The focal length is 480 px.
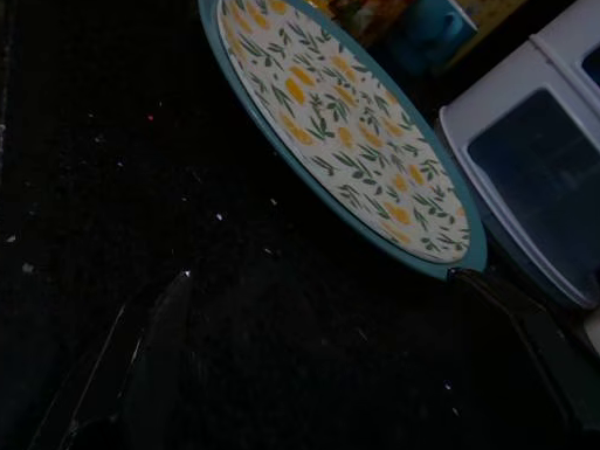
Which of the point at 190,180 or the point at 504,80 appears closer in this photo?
the point at 190,180

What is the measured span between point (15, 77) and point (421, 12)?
0.450 m

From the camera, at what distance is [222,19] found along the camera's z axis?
216 mm

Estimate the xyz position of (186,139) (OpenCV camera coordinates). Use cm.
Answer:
(-4.2, -3.2, 17.4)

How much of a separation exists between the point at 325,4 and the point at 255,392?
1.055ft

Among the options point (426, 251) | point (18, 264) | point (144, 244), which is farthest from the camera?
point (426, 251)

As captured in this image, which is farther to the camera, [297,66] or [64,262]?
[297,66]

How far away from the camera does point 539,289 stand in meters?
0.389

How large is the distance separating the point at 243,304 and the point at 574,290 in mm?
342

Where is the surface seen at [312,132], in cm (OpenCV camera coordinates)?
(0.6, -4.6, 23.4)

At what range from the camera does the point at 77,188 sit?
127 millimetres

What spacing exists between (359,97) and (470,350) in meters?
0.252

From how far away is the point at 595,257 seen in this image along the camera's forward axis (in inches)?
15.81

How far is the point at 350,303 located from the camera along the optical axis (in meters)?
0.191

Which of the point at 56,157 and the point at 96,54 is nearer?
the point at 56,157

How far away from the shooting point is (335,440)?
0.146 metres

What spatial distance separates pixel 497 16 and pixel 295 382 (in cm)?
55.5

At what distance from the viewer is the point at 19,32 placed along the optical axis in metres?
0.145

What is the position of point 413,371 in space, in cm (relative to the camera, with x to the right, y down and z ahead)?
(4.6, 6.0, 19.6)

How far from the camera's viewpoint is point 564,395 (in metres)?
0.069

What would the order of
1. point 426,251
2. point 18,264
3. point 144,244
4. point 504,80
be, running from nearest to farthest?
point 18,264 → point 144,244 → point 426,251 → point 504,80

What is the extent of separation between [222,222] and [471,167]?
29.5 cm

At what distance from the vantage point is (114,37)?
17.8 cm
